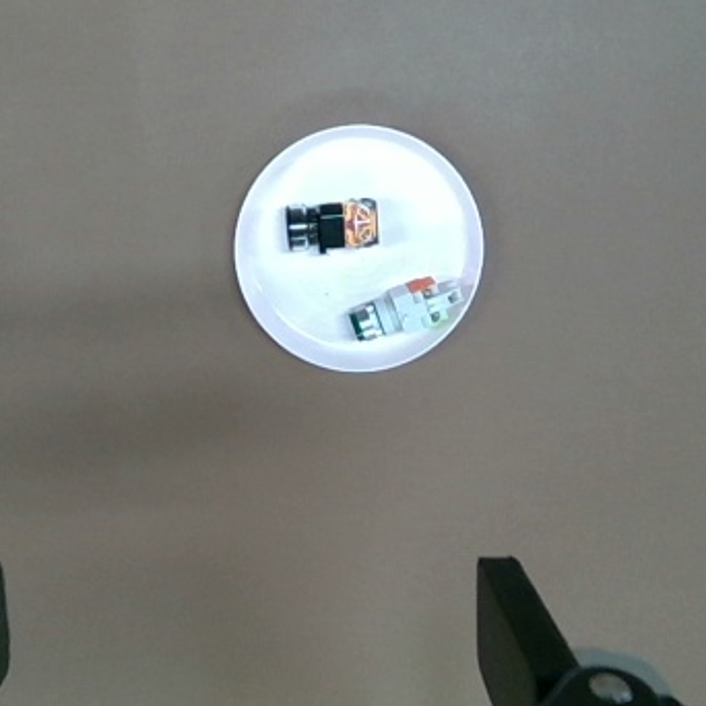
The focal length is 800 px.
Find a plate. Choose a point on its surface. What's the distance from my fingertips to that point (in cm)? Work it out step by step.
Where the fingertips would meet: pixel (240, 574), depth ~ 16.4 cm
Plate: pixel (304, 292), depth ~ 61.4 cm
Forward = object depth - fingertip depth = 61.4 - 16.4 = 45.0 cm
Right of the fingertips ~ 1.9 cm
Down from the fingertips ~ -5.4 cm
Distance = sqrt(forward**2 + right**2 + down**2) = sqrt(45.0**2 + 1.9**2 + (-5.4)**2) = 45.4 cm
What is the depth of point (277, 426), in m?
0.64
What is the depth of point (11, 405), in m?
0.64
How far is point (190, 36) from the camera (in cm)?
59.1
